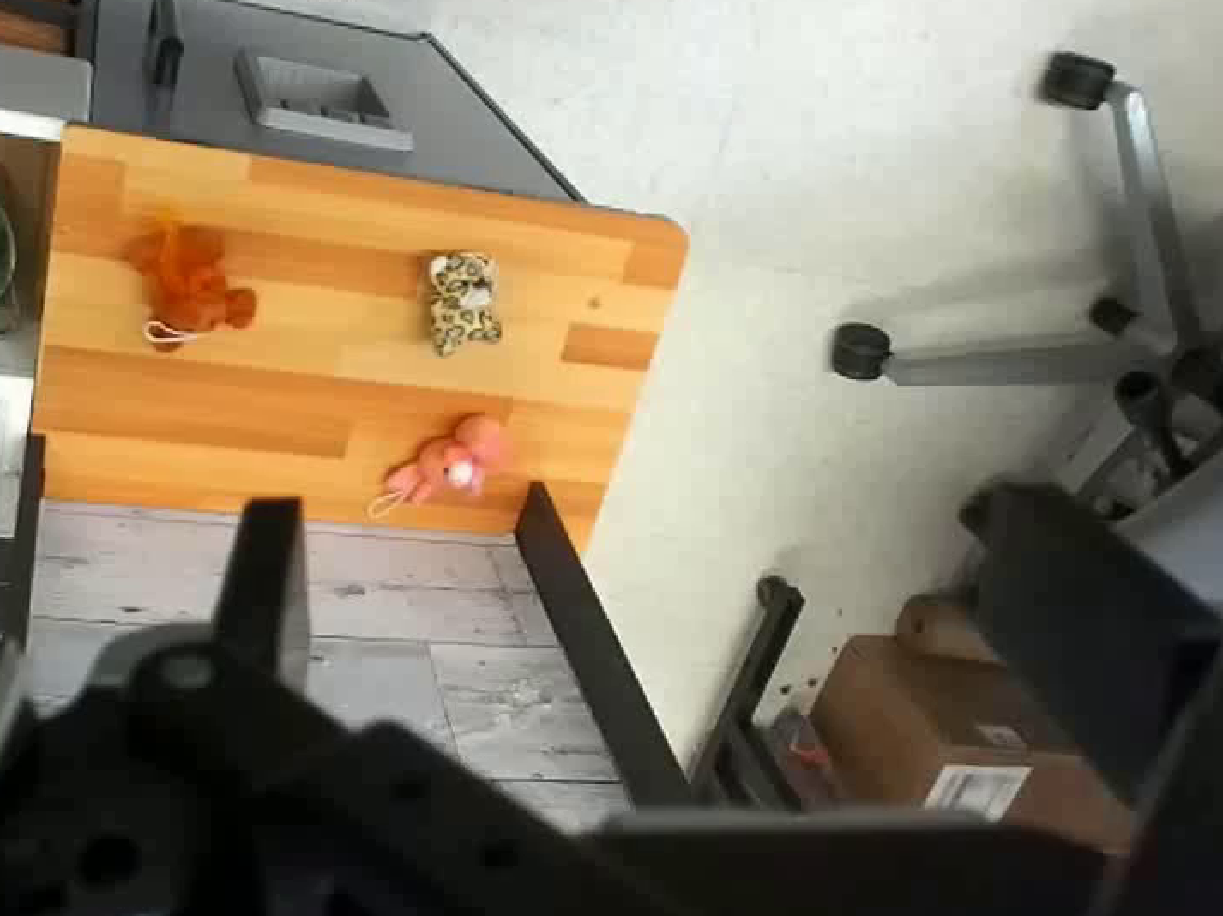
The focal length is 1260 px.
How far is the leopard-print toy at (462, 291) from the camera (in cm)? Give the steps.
True size ≈ 5.3 cm
Endpoints: (459, 252), (467, 341)
Apparent size = √((467 - 459)² + (341 - 252)²) = 89 px
Depth = focal length × true size / apparent size = 1260 × 5.3 / 89 = 75.0 cm
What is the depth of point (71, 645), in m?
0.680
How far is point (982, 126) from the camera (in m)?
1.340
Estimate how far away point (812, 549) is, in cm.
156.7
